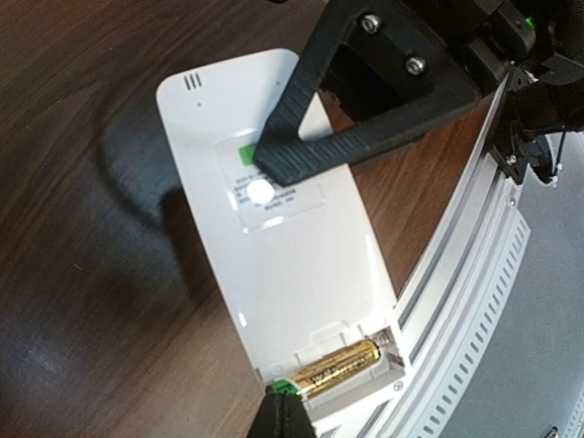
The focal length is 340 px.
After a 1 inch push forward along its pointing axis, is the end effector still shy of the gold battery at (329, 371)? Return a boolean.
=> false
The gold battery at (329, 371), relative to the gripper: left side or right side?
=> right
